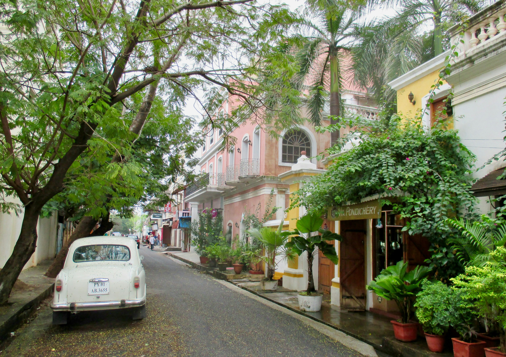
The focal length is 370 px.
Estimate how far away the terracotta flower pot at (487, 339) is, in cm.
492.2
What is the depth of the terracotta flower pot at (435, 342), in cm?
539.1
